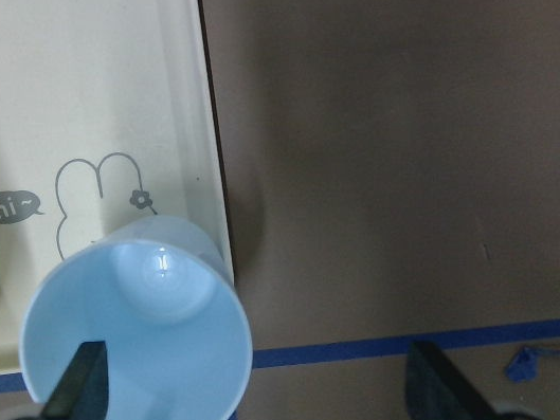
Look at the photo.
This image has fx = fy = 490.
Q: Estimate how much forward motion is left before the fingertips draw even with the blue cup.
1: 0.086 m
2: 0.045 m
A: 1: 0.086 m
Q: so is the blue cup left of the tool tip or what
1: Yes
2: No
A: 1: Yes
